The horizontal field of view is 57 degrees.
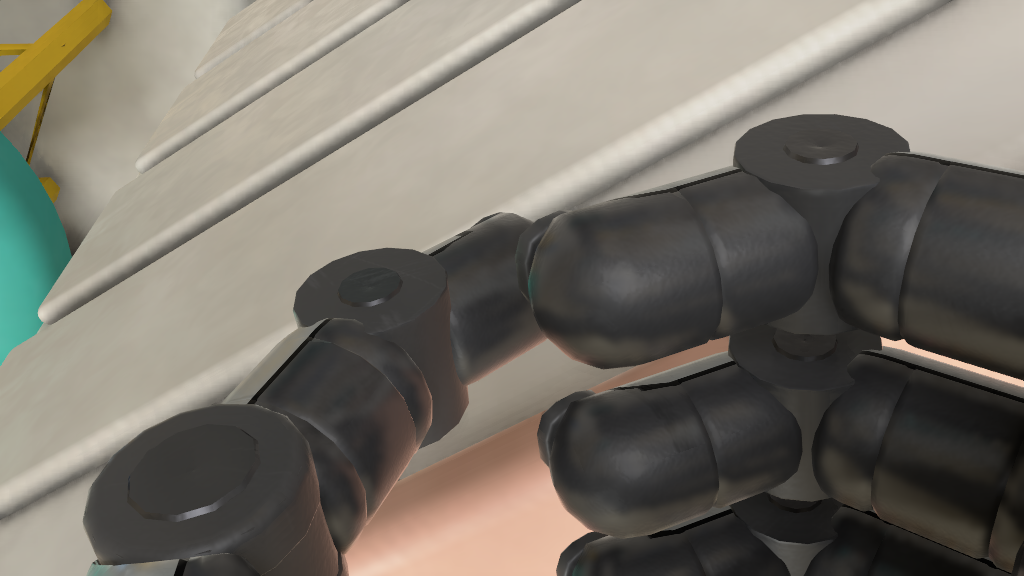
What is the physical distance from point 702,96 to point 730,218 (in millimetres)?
235

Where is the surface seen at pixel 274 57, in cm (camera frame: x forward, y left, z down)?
(73.4, 18.5, -17.9)

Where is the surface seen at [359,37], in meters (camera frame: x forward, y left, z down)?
(0.627, 0.101, -0.166)

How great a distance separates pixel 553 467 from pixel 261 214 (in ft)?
1.294

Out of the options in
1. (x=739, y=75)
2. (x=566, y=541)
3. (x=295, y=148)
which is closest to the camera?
(x=566, y=541)

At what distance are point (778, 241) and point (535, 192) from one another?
0.243 metres

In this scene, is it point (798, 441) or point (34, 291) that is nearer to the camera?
point (798, 441)

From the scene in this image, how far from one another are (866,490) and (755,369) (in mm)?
16

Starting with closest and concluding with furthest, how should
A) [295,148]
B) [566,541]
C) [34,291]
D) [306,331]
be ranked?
[306,331] → [566,541] → [295,148] → [34,291]

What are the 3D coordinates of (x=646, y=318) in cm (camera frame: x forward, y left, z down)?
(8.2, -1.2, 0.3)

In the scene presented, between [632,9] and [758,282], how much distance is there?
0.333 meters

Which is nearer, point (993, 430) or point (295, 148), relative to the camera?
point (993, 430)

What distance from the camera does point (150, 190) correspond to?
2.089 ft

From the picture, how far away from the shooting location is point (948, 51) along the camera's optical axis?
0.272 metres

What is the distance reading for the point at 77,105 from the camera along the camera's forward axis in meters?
1.159

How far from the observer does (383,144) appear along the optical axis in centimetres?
44.4

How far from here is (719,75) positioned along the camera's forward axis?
310 mm

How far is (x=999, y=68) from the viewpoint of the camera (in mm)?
253

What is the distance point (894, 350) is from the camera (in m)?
0.099

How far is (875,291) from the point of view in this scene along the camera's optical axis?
0.270 feet

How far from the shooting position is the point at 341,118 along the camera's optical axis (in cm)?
51.3

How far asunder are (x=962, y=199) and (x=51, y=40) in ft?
3.444

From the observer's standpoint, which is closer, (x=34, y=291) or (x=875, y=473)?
(x=875, y=473)
